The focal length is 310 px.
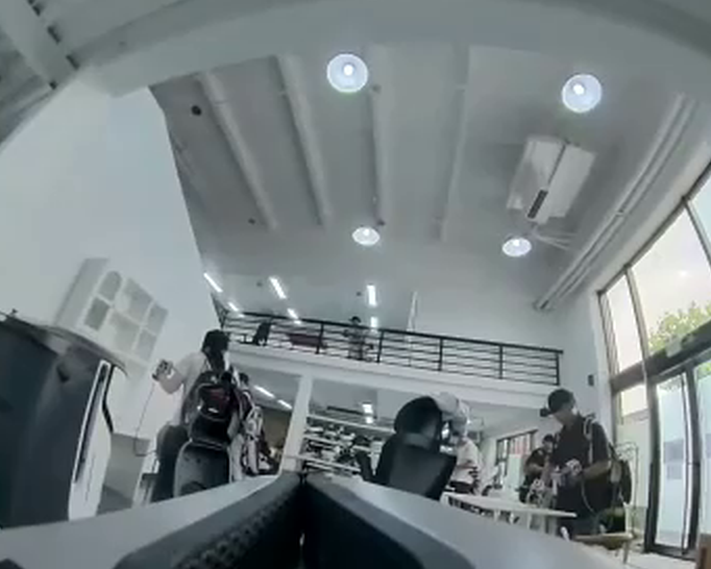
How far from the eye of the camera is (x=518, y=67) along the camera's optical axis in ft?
12.83

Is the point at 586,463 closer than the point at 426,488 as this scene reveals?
No

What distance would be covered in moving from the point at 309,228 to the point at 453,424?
22.752 feet

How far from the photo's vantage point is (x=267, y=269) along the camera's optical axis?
721.1 centimetres

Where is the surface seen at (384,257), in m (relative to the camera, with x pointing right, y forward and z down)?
(0.681, 7.345, -0.629)

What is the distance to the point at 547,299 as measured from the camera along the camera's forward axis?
245.97 inches

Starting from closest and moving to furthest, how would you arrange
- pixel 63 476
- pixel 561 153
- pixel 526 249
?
1. pixel 63 476
2. pixel 561 153
3. pixel 526 249

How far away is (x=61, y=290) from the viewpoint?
185.1 cm

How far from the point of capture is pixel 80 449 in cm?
90.9

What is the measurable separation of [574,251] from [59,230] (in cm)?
729.5

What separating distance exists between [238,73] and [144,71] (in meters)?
4.24

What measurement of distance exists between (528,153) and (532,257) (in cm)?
288.9

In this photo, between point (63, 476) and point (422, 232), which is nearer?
point (63, 476)

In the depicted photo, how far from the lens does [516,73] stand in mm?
3999

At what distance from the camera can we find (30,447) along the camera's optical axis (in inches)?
26.71

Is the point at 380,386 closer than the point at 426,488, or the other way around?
the point at 426,488

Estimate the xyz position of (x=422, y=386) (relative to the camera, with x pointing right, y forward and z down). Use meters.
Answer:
(1.297, 5.792, 1.915)

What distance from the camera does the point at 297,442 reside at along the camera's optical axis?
18.027 ft

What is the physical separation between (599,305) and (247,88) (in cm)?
747.5

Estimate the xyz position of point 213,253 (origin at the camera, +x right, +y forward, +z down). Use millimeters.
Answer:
(-3466, 7274, -823)

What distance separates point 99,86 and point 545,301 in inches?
296.20

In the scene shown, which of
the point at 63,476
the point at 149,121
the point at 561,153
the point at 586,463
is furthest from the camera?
the point at 561,153

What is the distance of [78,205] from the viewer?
191.2cm
